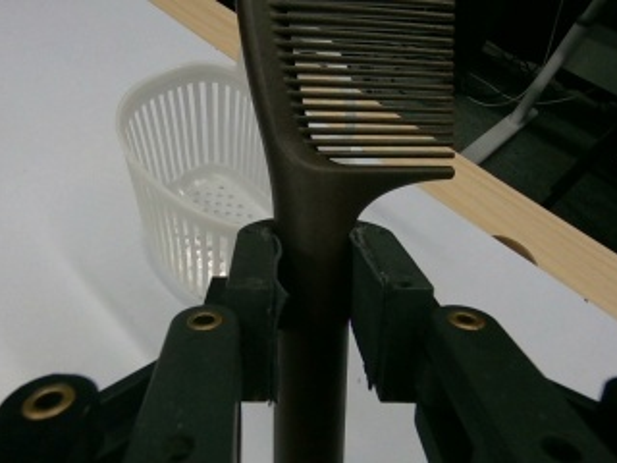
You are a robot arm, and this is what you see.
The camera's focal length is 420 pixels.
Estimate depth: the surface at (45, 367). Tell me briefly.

Roughly 21.9 centimetres.

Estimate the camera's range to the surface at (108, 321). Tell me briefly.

The surface at (108, 321) sits about 24.1 centimetres away.

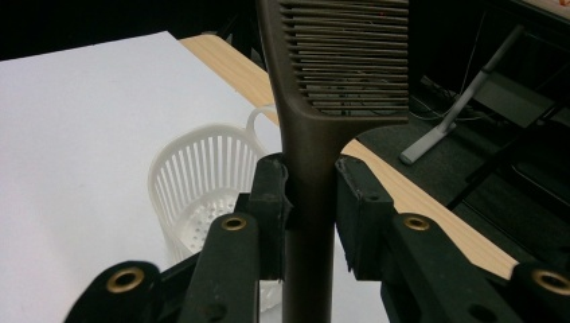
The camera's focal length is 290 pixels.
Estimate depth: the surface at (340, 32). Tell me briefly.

Roughly 9.0 centimetres.

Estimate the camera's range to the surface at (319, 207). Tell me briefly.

The surface at (319, 207) sits about 9.4 centimetres away.

